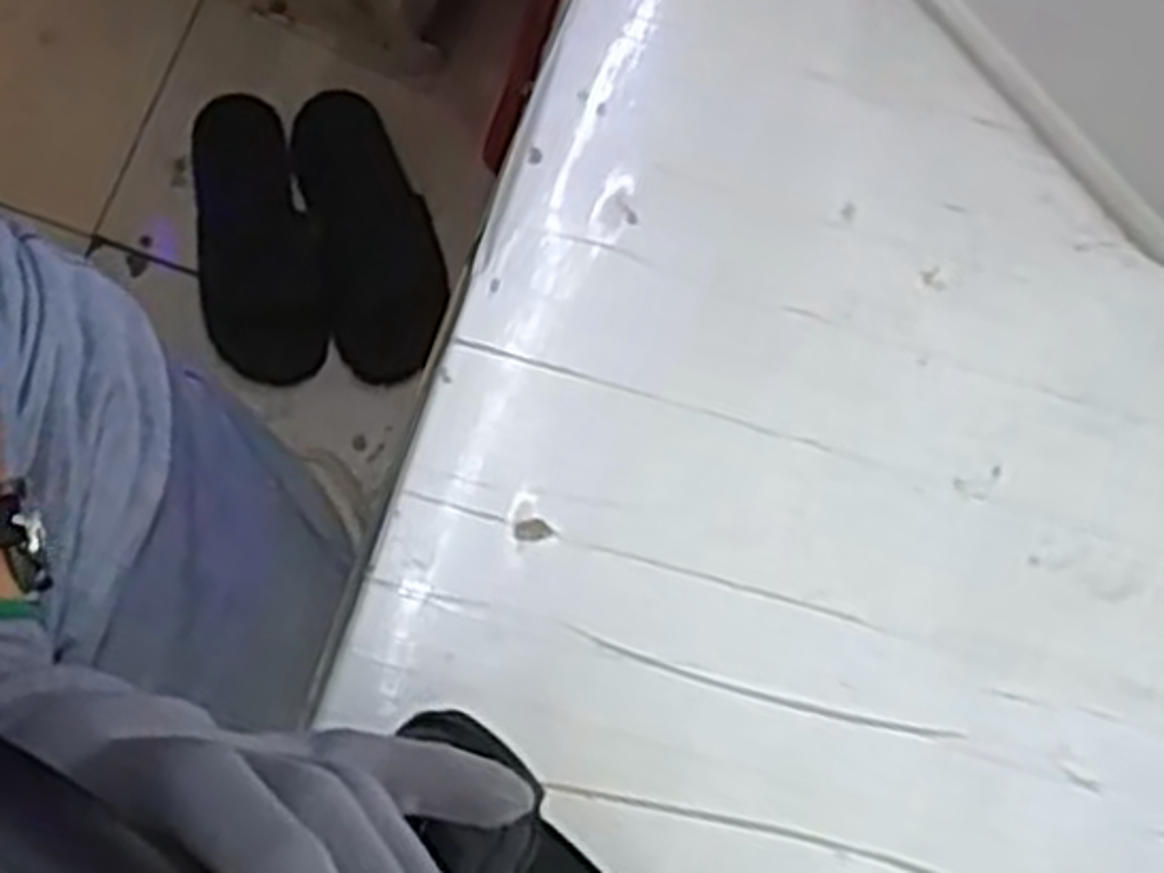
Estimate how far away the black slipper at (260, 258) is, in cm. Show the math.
Edge pixels: (247, 94), (271, 389)
True span across the view ≈ 24.9 cm
Span in the image = √((271 − 247)² + (389 − 94)²) = 296 px
Focal length ≈ 1450 px
Depth = focal length × true span / span in the image = 1450 × 24.9 / 296 = 122.0 cm
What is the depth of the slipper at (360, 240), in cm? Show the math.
Edge pixels: (339, 90), (406, 384)
True span across the view ≈ 25.2 cm
Span in the image = √((406 − 339)² + (384 − 90)²) = 302 px
Depth = focal length × true span / span in the image = 1450 × 25.2 / 302 = 121.0 cm
